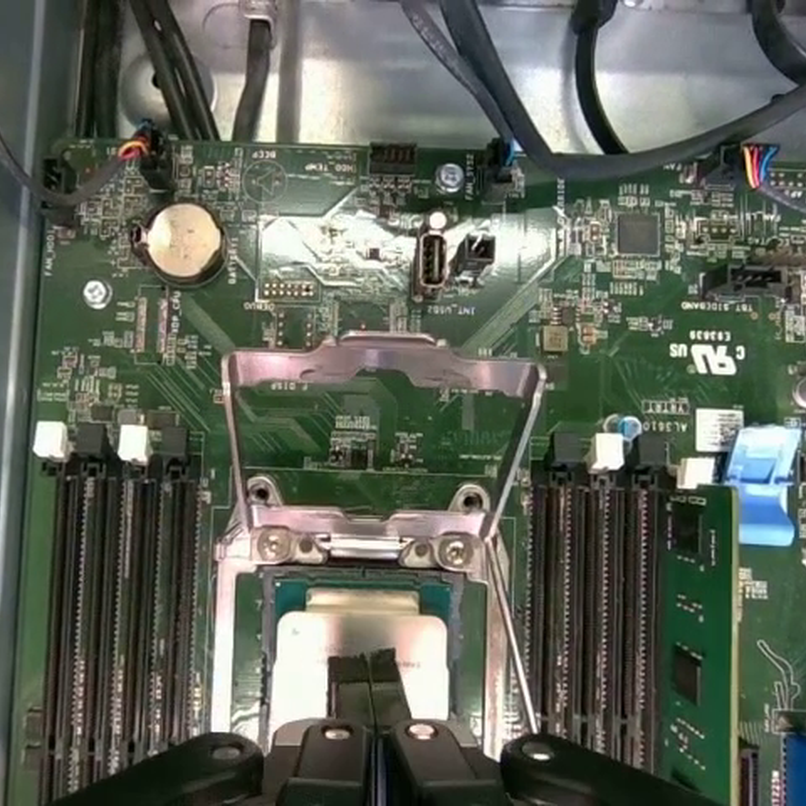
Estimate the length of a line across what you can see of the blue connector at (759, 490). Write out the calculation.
Real span ~ 3.0 cm
Endpoints: (755, 545), (764, 428)
Span in pixels = sqrt((764 - 755)**2 + (545 - 428)**2) = 117 px
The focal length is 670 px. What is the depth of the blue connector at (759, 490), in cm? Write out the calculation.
Distance = focal length * real span / span in pixels = 670 * 3.0 / 117 = 17.2 cm
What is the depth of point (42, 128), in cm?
18.0
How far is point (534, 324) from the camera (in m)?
0.18
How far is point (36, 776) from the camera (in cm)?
17.0
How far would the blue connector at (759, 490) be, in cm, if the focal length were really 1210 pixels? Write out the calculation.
Distance = focal length * real span / span in pixels = 1210 * 3.0 / 117 = 31.0 cm
